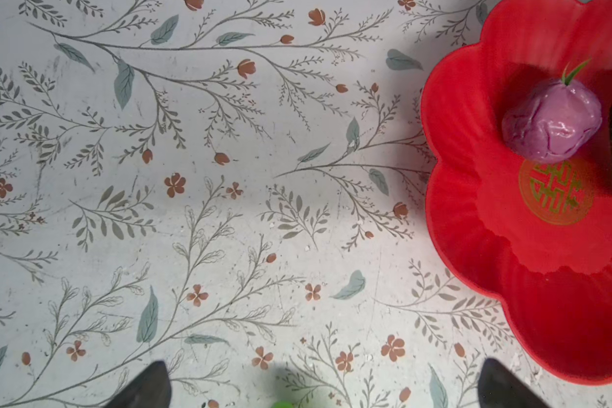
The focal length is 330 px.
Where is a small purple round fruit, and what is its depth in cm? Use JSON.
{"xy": [555, 122], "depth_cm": 21.9}
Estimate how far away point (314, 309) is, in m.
0.24
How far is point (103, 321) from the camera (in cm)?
23.2
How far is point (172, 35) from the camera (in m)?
0.28
